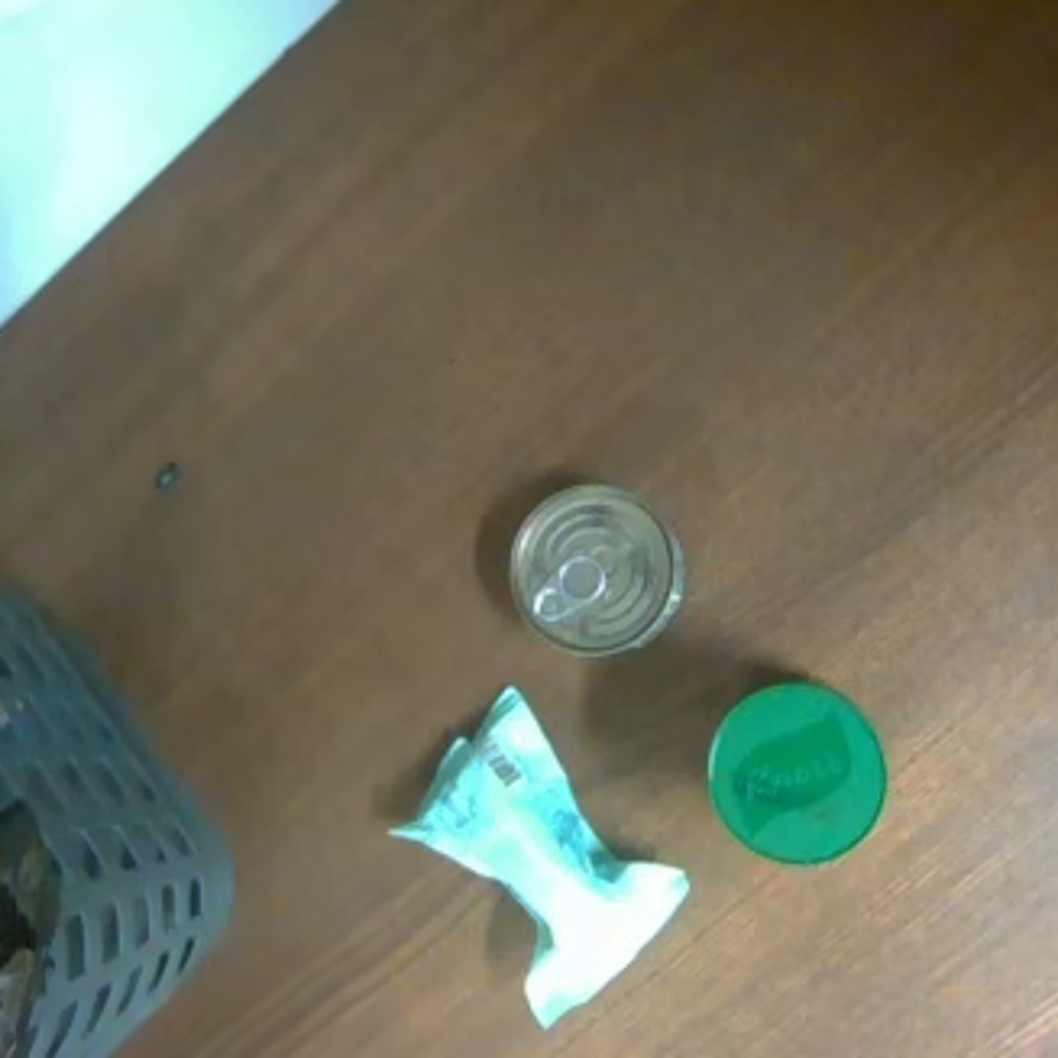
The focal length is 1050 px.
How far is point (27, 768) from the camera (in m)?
0.416
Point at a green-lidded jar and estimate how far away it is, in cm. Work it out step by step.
Position in the image: (797, 765)
Opposite edges: (797, 684), (797, 865)
Apparent size = 865 - 684 = 181 px
True size ≈ 6.5 cm
Depth = focal length * true size / apparent size = 1050 * 6.5 / 181 = 37.7 cm
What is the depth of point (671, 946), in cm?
46.5
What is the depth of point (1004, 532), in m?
0.465
